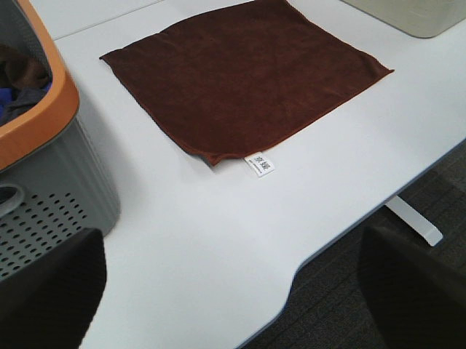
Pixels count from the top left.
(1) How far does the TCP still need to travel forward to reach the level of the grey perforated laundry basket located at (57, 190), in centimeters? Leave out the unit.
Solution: 17.4
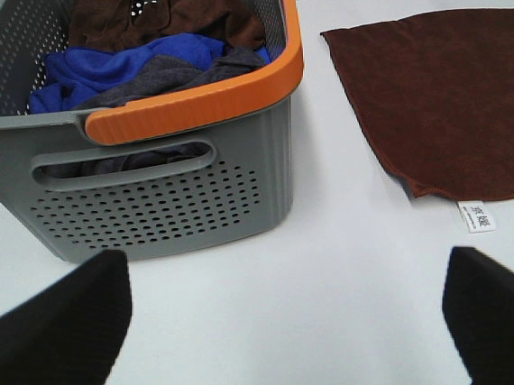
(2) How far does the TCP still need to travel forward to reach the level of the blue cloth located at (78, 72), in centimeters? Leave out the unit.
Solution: 36.1
